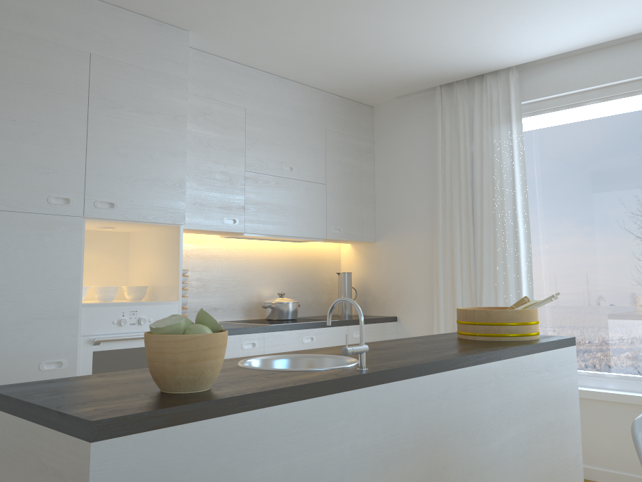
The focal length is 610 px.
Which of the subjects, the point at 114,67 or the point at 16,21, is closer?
the point at 16,21

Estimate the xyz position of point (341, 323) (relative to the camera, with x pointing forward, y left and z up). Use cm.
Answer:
(444, -15, -59)

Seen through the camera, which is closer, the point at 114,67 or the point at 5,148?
the point at 5,148

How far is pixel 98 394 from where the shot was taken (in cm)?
150

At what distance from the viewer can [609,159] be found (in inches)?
155

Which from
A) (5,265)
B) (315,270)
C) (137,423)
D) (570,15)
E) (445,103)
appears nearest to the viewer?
(137,423)

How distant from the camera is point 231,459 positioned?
1435mm

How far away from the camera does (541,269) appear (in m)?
4.22

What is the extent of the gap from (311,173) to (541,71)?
177 cm

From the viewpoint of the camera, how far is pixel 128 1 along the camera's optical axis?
10.5 feet

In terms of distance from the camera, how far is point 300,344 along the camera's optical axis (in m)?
4.12

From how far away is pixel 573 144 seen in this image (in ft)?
13.4

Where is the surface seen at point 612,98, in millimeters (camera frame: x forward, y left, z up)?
(3912, -1883, 921)

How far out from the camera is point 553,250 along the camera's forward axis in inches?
164

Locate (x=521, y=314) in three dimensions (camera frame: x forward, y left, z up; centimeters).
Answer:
(278, -90, -33)

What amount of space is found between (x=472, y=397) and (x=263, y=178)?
7.95ft

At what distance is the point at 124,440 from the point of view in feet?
4.08

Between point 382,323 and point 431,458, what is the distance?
276cm

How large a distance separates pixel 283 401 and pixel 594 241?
10.1 ft

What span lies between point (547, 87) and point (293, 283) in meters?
2.38

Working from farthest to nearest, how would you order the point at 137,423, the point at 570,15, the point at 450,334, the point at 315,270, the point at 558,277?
the point at 315,270, the point at 558,277, the point at 570,15, the point at 450,334, the point at 137,423

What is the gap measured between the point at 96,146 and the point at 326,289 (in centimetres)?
255

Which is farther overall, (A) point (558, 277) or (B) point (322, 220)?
(B) point (322, 220)
